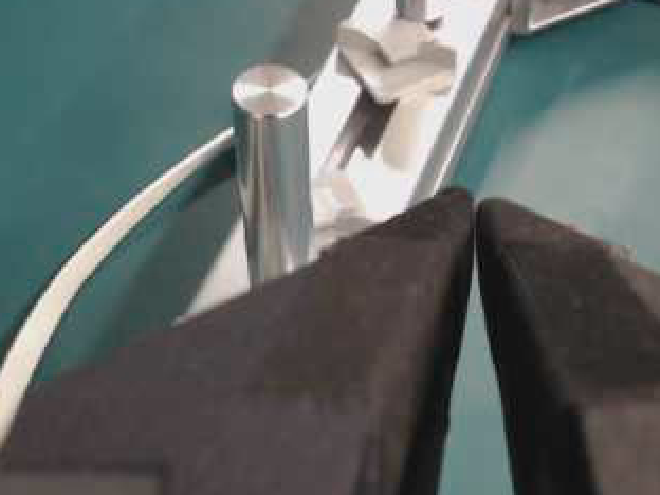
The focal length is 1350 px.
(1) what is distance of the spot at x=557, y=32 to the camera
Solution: Approx. 325 mm.
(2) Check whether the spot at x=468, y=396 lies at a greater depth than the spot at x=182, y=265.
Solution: Yes.
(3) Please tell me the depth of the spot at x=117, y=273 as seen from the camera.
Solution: Approx. 125 mm.
